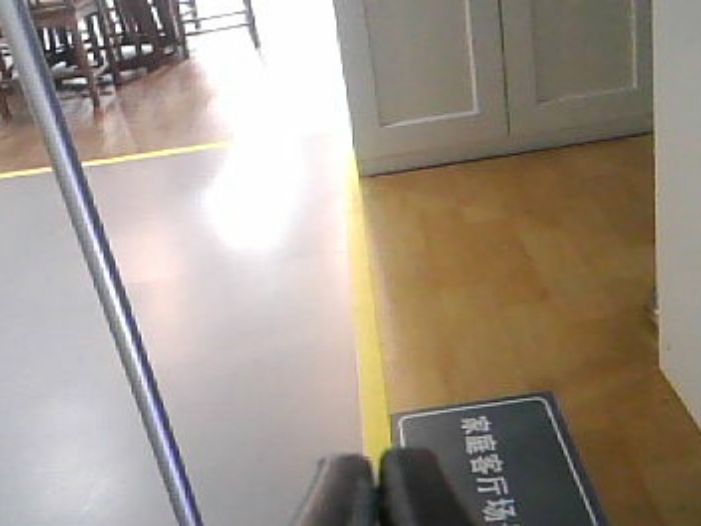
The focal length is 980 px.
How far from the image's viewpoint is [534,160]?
2863 mm

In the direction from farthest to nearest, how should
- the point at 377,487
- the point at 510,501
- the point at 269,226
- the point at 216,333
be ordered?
the point at 269,226, the point at 216,333, the point at 510,501, the point at 377,487

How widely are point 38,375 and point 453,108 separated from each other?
1417 mm

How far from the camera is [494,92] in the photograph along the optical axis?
2899mm

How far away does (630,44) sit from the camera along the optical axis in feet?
9.356

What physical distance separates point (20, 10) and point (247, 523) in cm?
105.5

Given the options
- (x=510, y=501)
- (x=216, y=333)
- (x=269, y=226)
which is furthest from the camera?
(x=269, y=226)

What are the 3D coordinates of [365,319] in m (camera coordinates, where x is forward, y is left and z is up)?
(2.172, -0.032, -0.125)

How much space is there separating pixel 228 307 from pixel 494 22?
3.781ft

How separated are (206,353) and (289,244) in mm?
549

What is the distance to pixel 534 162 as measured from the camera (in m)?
2.863

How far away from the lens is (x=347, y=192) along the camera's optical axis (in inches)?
114.35

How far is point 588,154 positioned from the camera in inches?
112.23

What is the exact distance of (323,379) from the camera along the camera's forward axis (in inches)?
78.22

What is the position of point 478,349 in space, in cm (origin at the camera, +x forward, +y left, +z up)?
(197.6, -25.8, -17.4)

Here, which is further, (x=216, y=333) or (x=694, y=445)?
(x=216, y=333)

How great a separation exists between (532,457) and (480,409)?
0.567 ft

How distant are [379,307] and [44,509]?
0.831 m

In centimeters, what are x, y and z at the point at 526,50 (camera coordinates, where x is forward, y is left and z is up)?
(284.7, -50.9, 61.4)

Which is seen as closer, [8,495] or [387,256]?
[8,495]

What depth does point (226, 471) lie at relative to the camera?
1766 millimetres

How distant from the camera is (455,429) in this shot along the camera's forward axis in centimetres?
175.0

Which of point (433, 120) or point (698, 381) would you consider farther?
point (433, 120)
